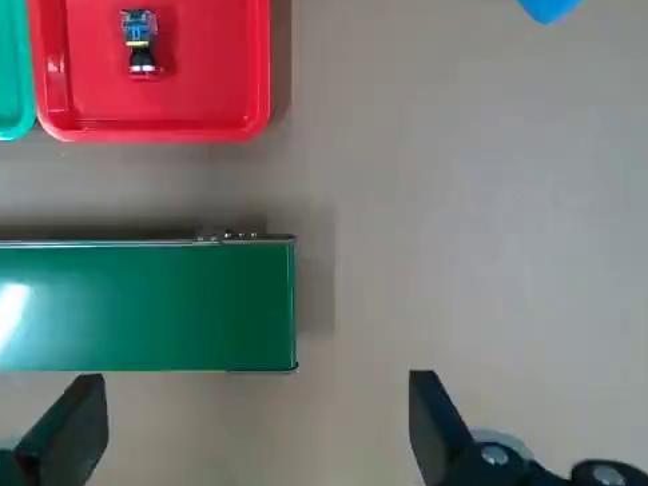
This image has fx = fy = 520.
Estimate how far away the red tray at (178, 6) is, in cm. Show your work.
Real size ≈ 25.9 cm
Edges: (30, 6), (269, 6)
Apparent size = 269 − 30 = 239 px
Distance from the camera = focal length × real size ÷ apparent size = 520 × 25.9 ÷ 239 = 56.4 cm
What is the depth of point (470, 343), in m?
0.659
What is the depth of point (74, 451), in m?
0.118
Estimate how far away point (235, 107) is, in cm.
60.2
